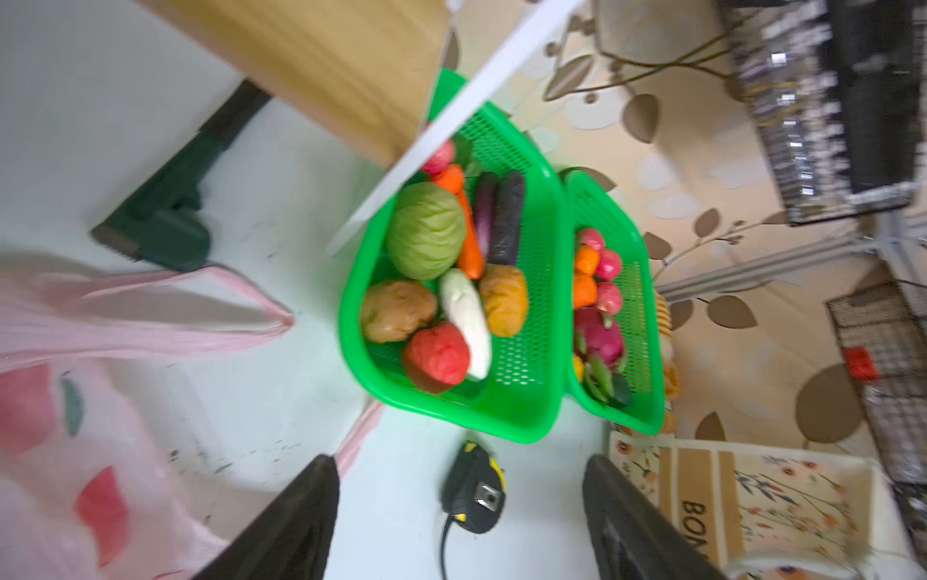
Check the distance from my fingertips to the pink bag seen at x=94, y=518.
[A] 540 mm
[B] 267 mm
[B] 267 mm

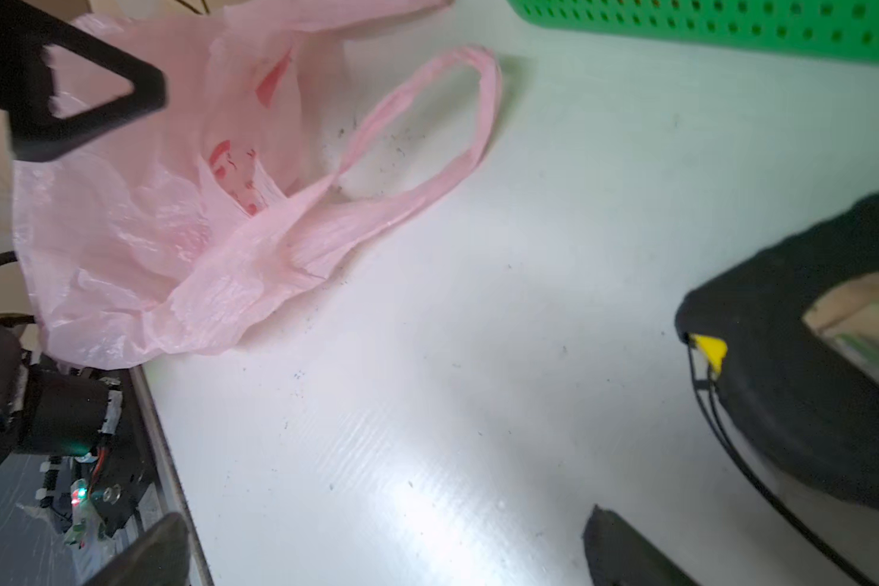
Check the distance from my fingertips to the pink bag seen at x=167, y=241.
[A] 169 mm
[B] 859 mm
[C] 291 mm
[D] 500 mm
[C] 291 mm

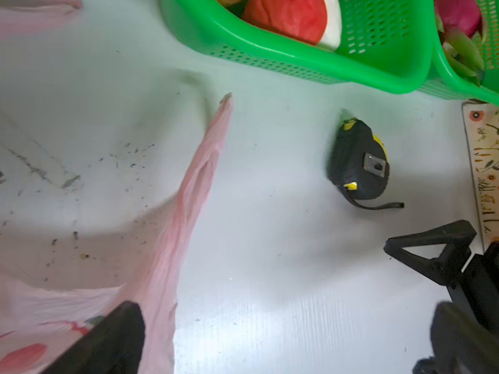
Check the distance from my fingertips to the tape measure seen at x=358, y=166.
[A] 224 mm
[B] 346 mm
[A] 224 mm

